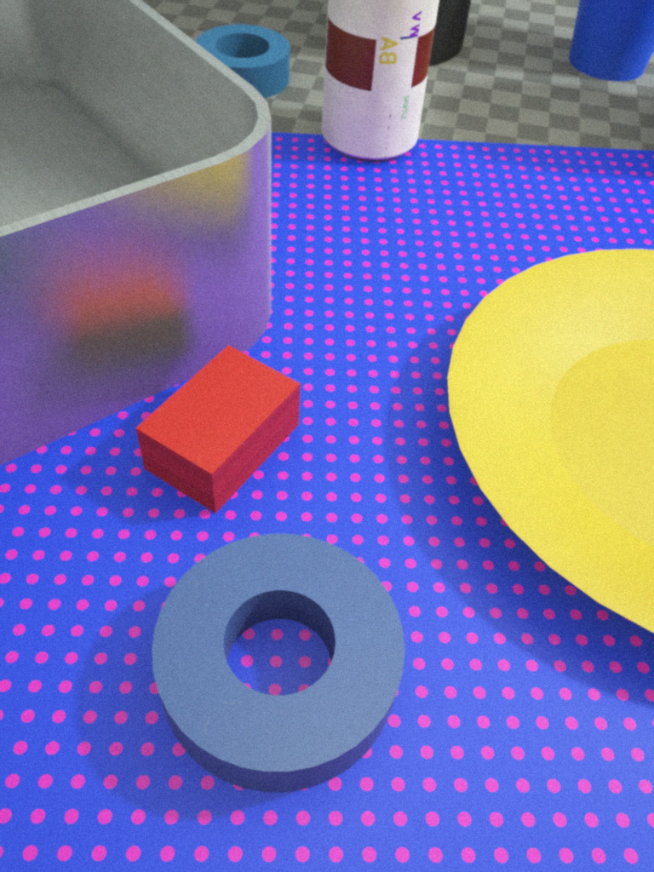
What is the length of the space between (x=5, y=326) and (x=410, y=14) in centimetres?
24.2

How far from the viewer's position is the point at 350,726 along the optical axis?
0.683 ft

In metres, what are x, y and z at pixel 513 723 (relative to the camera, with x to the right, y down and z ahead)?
(0.055, 0.085, 0.230)

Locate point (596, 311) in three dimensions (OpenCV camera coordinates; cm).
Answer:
(11.6, -5.4, 33.6)

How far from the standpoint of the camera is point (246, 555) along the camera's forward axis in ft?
0.786

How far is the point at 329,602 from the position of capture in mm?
231

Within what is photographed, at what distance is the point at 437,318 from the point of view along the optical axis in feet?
1.121

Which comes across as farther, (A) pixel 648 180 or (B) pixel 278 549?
(A) pixel 648 180

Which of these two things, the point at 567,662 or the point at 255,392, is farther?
the point at 255,392

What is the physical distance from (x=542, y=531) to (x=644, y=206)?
23.5 centimetres

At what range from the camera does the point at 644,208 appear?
1.330ft

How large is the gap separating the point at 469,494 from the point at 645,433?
0.076 meters

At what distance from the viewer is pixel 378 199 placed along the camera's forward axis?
0.397 metres

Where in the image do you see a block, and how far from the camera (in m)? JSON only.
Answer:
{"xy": [220, 427], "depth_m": 0.266}

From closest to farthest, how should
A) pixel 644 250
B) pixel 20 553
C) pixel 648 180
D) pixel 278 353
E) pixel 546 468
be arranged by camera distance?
pixel 20 553 < pixel 546 468 < pixel 278 353 < pixel 644 250 < pixel 648 180

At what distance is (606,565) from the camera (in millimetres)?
251

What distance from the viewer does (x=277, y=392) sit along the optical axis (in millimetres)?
278

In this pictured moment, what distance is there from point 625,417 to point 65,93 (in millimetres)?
348
